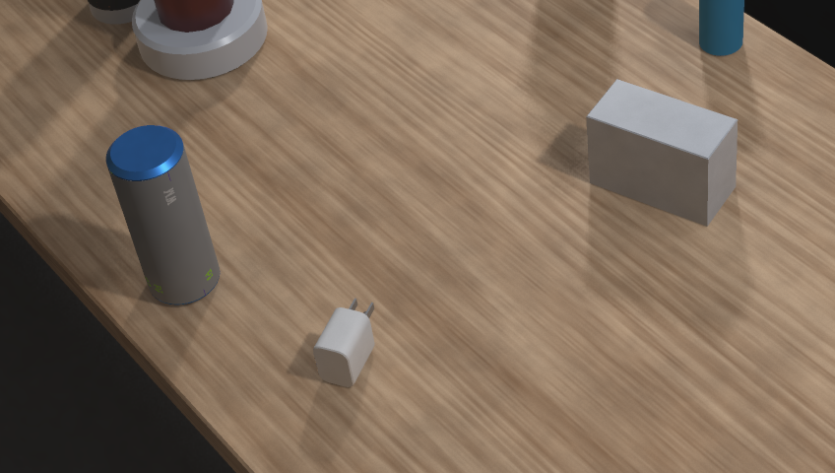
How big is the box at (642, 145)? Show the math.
True span ≈ 11.4 cm
Opposite edges: (586, 127), (736, 177)
Span in the image = √((736 − 586)² + (177 − 127)²) = 158 px
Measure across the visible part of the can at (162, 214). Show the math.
True span ≈ 5.2 cm
Opposite edges: (128, 226), (200, 202)
Span in the image = √((200 − 128)² + (226 − 202)²) = 76 px
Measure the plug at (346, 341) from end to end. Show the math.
True span ≈ 5.3 cm
Opposite edges: (325, 381), (362, 313)
Span in the image = √((362 − 325)² + (381 − 313)²) = 77 px
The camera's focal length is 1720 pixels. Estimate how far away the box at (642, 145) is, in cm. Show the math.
Depth = focal length × true span / span in the image = 1720 × 11.4 / 158 = 124.1 cm
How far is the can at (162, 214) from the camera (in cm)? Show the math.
Depth = focal length × true span / span in the image = 1720 × 5.2 / 76 = 117.7 cm
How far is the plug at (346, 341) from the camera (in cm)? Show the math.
Depth = focal length × true span / span in the image = 1720 × 5.3 / 77 = 118.4 cm
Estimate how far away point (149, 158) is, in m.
1.147
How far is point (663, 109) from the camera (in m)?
1.218
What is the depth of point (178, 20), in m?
1.385
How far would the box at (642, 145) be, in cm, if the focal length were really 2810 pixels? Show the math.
Depth = focal length × true span / span in the image = 2810 × 11.4 / 158 = 202.7 cm
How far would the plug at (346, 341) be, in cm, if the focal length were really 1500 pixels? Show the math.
Depth = focal length × true span / span in the image = 1500 × 5.3 / 77 = 103.2 cm
